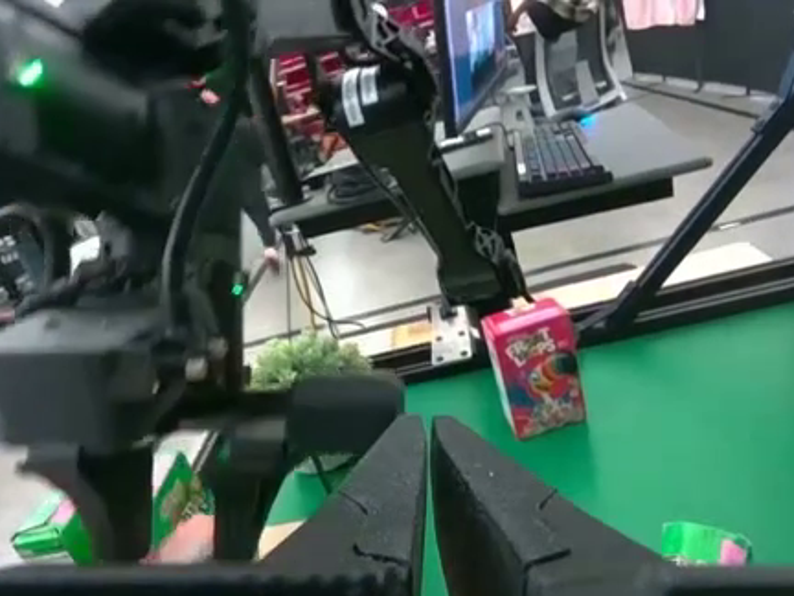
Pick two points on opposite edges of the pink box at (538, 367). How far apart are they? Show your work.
Real size ≈ 7.7 cm
Opposite edges: (496, 380), (575, 357)
Apparent size = √((575 − 496)² + (380 − 357)²) = 82 px
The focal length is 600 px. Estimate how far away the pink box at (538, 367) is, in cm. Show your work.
Distance = focal length × real size ÷ apparent size = 600 × 7.7 ÷ 82 = 56.3 cm
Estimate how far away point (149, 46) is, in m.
0.210
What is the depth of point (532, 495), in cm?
7.3
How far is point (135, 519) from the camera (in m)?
0.246
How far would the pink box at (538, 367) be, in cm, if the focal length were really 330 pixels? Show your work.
Distance = focal length × real size ÷ apparent size = 330 × 7.7 ÷ 82 = 31.0 cm
